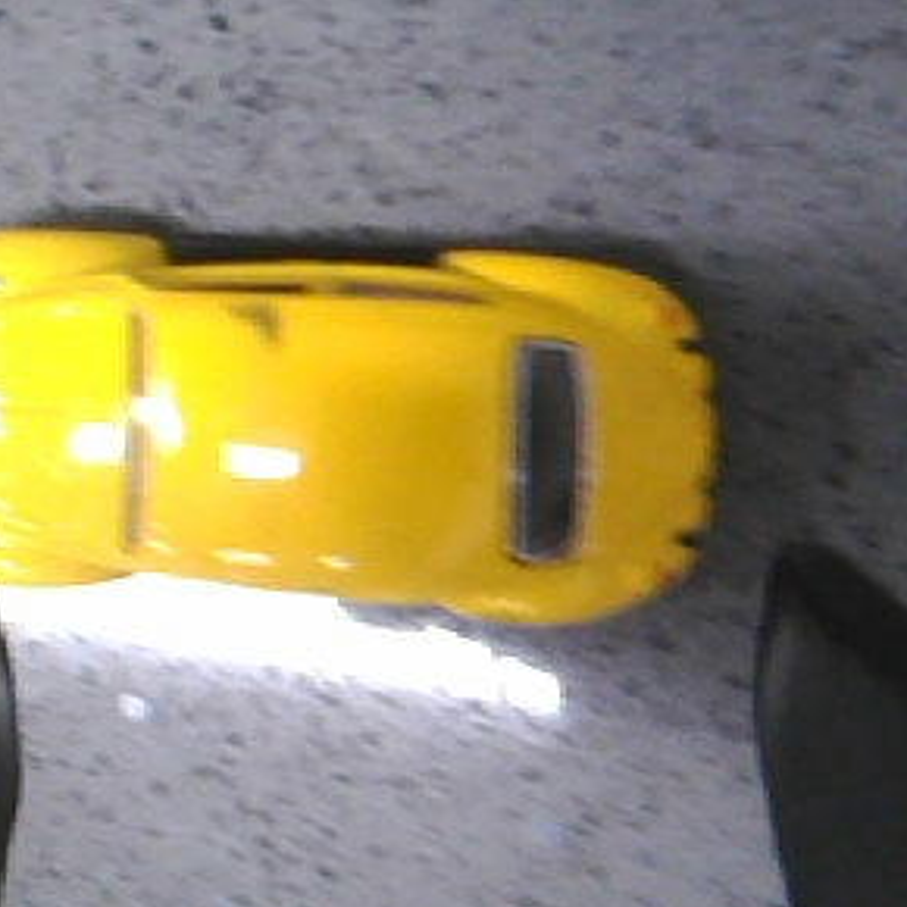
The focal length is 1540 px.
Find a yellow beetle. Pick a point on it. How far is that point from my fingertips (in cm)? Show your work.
Where the fingertips would meet: pixel (411, 683), depth ≈ 11.7 cm
Yellow beetle: pixel (476, 436), depth ≈ 18.0 cm
Ahead = object depth - fingertip depth = 18.0 - 11.7 = 6.3 cm
Right of the fingertips ≈ 0.9 cm
Down from the fingertips ≈ -1.1 cm
Straight-line distance = sqrt(ahead^2 + right^2 + down^2) = sqrt(6.3^2 + 0.9^2 + (-1.1)^2) = 6.5 cm
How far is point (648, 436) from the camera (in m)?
0.188
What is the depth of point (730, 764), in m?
0.207
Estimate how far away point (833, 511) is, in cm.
20.6
